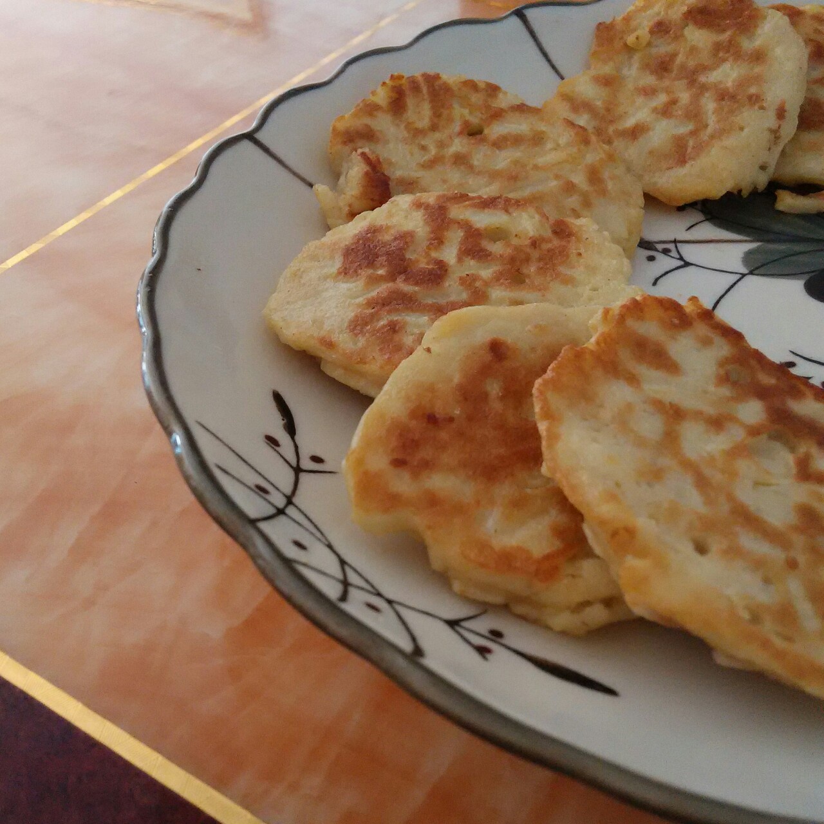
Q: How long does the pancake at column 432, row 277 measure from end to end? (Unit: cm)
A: 8.0 centimeters
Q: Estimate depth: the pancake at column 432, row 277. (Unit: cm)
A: 27.2 centimeters
